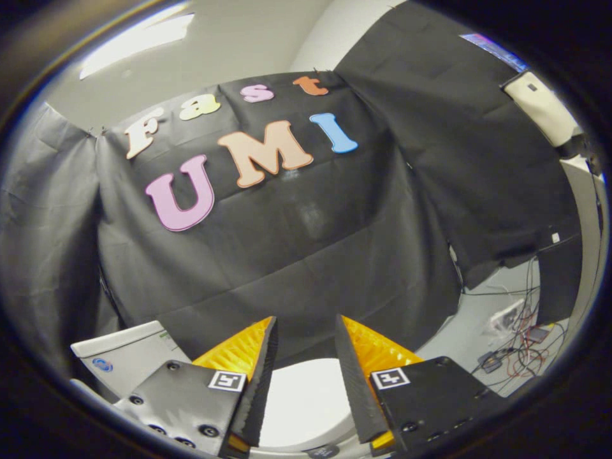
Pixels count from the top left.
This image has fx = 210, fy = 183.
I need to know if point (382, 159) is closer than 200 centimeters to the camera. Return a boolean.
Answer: True
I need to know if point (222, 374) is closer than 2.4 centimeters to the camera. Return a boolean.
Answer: False
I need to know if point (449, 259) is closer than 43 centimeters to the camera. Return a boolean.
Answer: False
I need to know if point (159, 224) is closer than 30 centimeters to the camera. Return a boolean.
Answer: False
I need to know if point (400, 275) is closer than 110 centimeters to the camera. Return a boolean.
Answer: True
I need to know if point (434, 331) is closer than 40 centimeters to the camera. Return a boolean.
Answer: False
